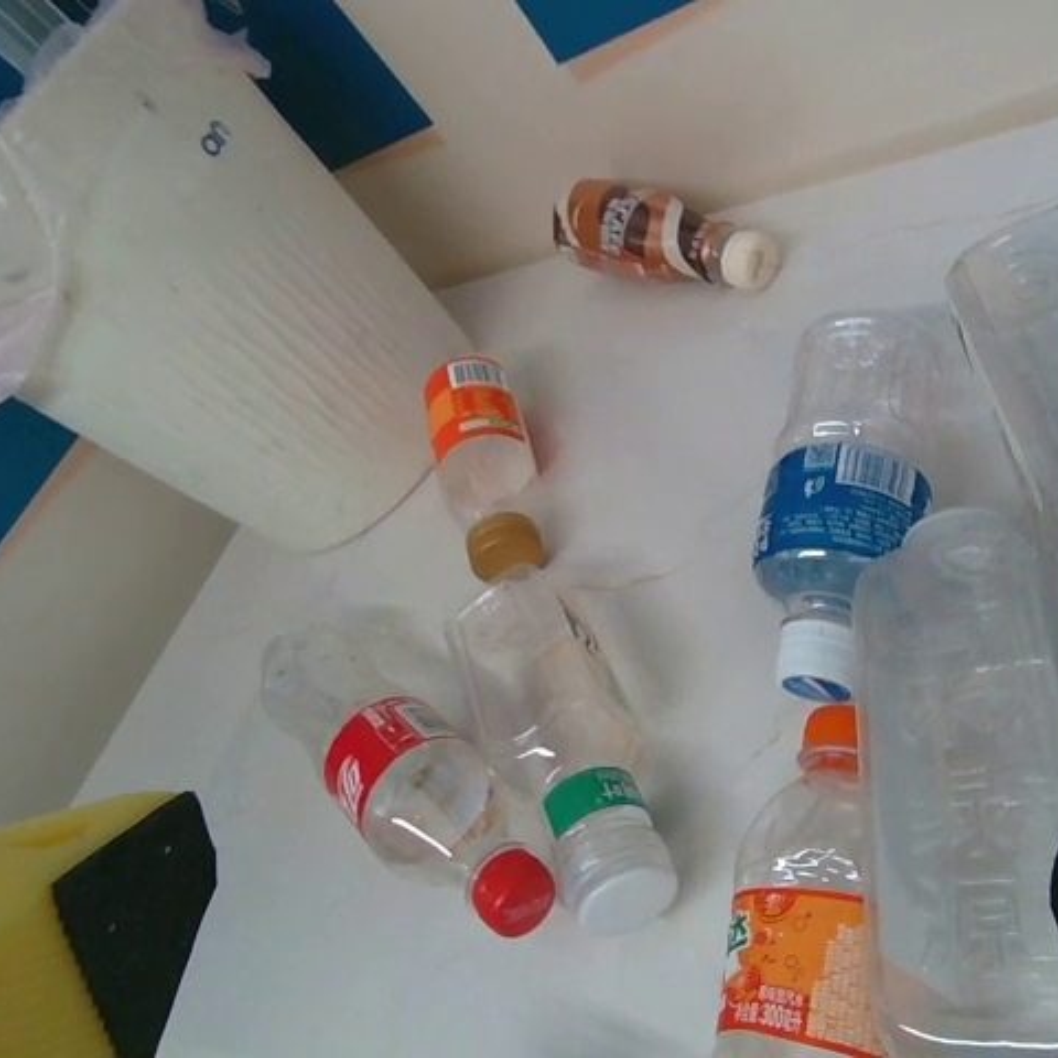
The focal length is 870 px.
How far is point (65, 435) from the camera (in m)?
0.691
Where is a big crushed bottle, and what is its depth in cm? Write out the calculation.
Position in the image: (415, 787)
Opposite edges: (351, 824), (463, 738)
Size in the image = √((463 − 351)² + (824 − 738)²) = 141 px
True size ≈ 5.9 cm
Depth = focal length × true size ÷ size in the image = 870 × 5.9 ÷ 141 = 36.4 cm
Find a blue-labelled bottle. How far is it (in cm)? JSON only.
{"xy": [847, 490], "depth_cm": 31.4}
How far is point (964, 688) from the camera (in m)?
0.228
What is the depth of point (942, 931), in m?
0.197
